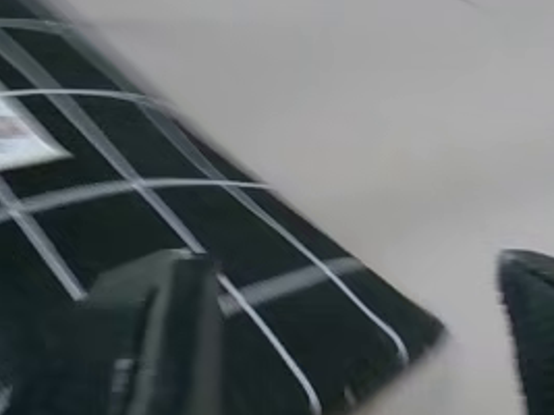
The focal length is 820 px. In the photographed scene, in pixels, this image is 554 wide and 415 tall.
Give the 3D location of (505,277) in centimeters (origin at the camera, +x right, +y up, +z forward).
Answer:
(2.8, -0.8, 9.9)

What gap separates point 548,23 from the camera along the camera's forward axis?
0.32 meters

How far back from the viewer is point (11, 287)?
0.16m

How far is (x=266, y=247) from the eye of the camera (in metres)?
0.20

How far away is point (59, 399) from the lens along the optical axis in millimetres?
64

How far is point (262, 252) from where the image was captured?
7.89 inches

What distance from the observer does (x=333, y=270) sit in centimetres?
20.1

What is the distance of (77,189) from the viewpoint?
0.647ft

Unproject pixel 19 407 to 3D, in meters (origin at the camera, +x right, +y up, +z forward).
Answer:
(-0.020, -0.016, 0.064)

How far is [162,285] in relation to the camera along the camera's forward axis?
79mm

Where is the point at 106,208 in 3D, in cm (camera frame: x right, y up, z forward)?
(-4.1, 0.0, 19.4)

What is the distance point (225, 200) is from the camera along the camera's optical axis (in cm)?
22.0
